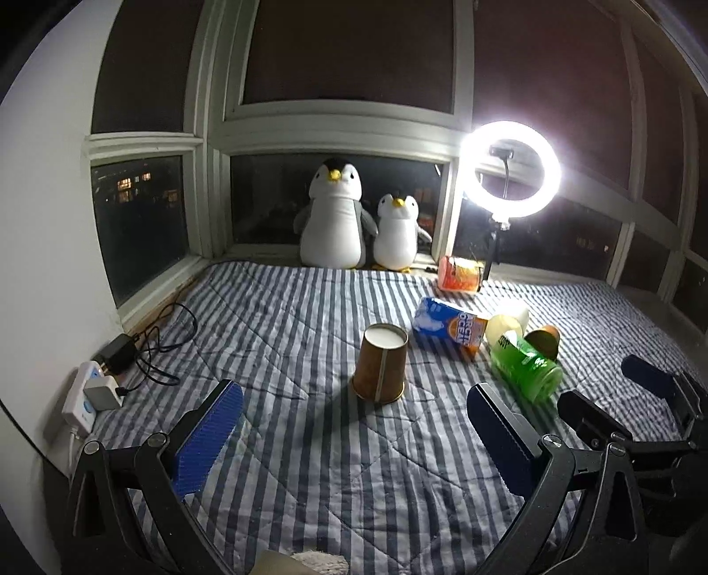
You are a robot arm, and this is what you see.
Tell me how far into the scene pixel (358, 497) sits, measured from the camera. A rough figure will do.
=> about 0.22 meters
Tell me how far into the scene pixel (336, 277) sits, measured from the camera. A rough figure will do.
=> about 0.66 meters
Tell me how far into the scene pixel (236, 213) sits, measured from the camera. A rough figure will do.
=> about 0.79 meters
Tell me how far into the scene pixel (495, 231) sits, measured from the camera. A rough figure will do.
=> about 0.70 meters
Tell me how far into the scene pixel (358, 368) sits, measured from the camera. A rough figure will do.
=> about 0.35 meters
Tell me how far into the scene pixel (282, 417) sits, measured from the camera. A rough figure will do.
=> about 0.31 meters
